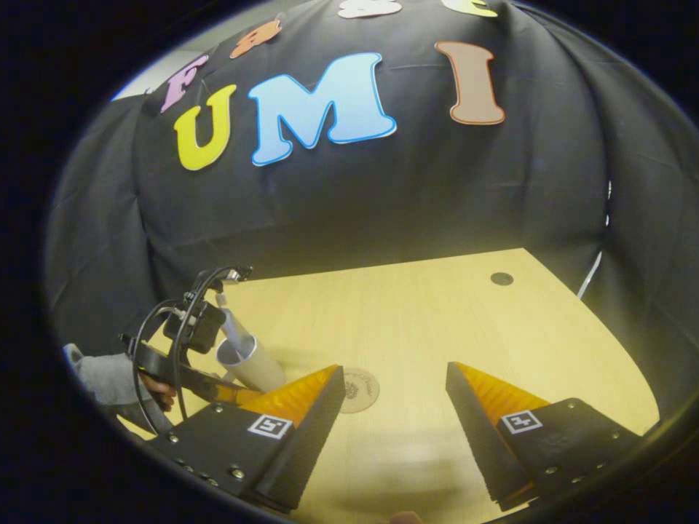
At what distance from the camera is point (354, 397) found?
281mm

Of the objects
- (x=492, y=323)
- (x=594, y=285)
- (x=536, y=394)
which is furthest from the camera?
(x=594, y=285)

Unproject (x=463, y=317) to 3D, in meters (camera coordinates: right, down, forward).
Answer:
(0.206, 0.117, 0.381)

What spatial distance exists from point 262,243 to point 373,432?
61.1 cm

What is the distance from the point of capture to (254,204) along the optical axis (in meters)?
0.611

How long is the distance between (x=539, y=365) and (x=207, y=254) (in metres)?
0.942

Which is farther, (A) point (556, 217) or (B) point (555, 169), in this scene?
(A) point (556, 217)

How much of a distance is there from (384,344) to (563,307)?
0.364 metres

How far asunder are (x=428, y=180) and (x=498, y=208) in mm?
200

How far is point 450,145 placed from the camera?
1.438ft

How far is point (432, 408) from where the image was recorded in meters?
0.236

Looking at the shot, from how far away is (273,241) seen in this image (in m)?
0.660

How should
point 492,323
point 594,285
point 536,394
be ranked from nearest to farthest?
1. point 536,394
2. point 492,323
3. point 594,285

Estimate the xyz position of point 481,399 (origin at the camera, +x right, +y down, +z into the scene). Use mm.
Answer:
(61, 78, 83)

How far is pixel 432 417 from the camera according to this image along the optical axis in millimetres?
224

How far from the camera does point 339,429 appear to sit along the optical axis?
0.234m

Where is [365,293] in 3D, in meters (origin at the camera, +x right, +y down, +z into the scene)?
(0.035, 0.083, 0.534)

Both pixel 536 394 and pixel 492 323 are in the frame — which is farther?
pixel 492 323

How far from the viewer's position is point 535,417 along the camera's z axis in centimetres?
4.9

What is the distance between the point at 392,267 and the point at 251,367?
1.479 ft

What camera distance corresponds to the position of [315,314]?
497 millimetres

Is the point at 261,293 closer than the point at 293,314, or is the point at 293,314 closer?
the point at 293,314

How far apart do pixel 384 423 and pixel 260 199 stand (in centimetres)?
63.5
